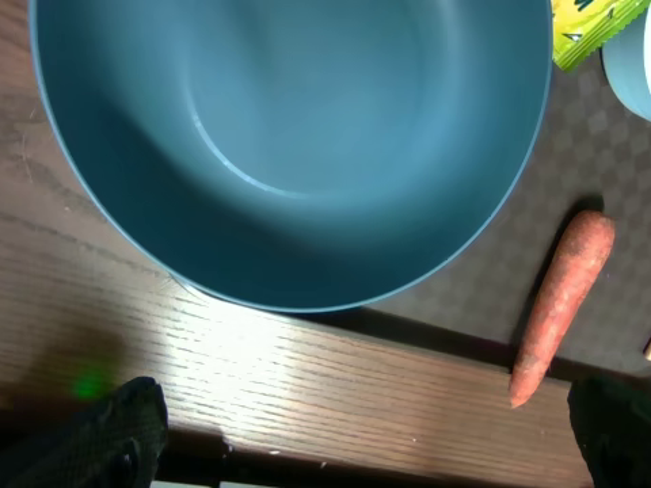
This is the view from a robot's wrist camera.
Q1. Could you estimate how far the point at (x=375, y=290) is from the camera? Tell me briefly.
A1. The z-distance from the camera to the point at (x=375, y=290) is 0.212 meters.

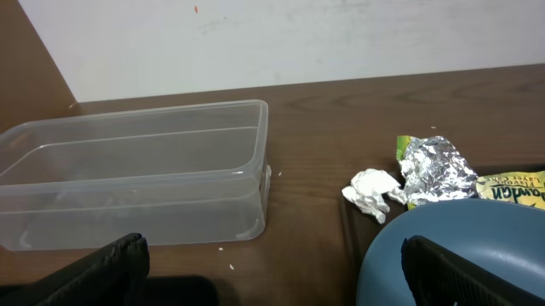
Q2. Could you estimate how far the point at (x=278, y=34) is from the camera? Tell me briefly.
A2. The z-distance from the camera to the point at (x=278, y=34) is 0.537 meters.

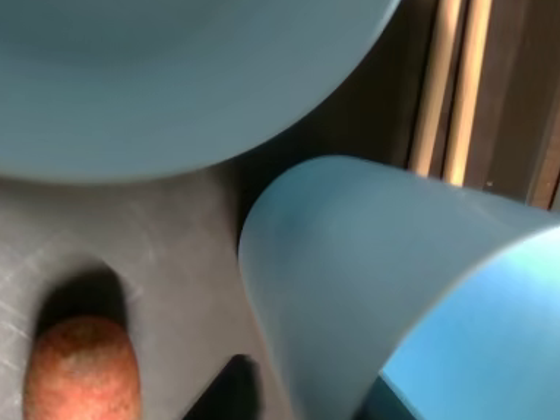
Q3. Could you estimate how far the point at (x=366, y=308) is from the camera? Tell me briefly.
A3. The z-distance from the camera to the point at (x=366, y=308) is 0.075 meters.

